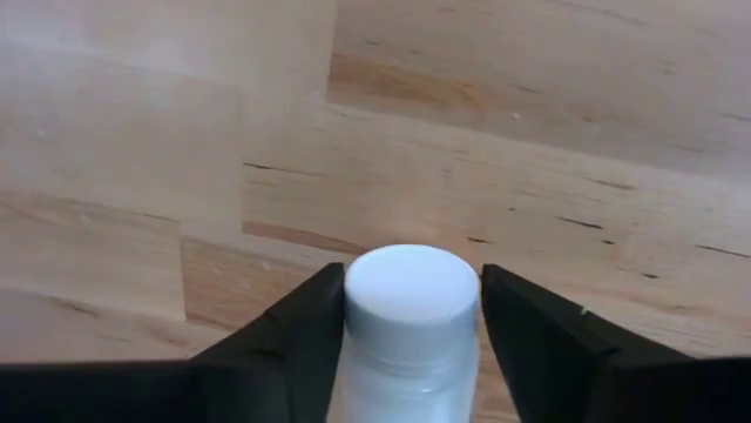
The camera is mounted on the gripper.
**Question:** In the image, to move the white cap located at (411, 282) to the white bottle, is the direction down or up?
**Answer:** Down

**Question:** Is the white cap located at (411, 282) too wide to fit in the gripper, which opens to 0.063 m?
**Answer:** No

